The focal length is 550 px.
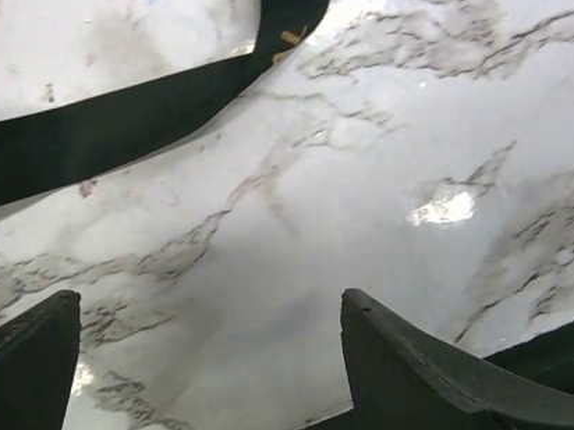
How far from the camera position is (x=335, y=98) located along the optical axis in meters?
0.181

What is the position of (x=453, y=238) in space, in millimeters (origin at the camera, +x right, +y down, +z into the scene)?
(55, 8, 190)

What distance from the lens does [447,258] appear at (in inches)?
7.49

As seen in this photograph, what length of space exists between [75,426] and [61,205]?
7.9 centimetres

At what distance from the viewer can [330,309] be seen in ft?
0.618

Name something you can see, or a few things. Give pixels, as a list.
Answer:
- ribbon strand (61, 153)

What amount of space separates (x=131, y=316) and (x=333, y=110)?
0.317ft

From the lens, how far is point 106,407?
18.5cm

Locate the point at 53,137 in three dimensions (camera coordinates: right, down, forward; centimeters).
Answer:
(-7.3, -2.5, 16.6)

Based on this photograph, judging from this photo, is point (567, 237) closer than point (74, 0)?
No

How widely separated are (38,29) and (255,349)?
12.8cm

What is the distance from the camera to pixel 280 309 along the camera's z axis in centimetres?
18.7

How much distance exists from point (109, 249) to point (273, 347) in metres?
0.065

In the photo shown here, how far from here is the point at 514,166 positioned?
18.9cm

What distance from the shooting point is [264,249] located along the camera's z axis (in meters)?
0.184

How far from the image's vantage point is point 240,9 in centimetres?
17.6
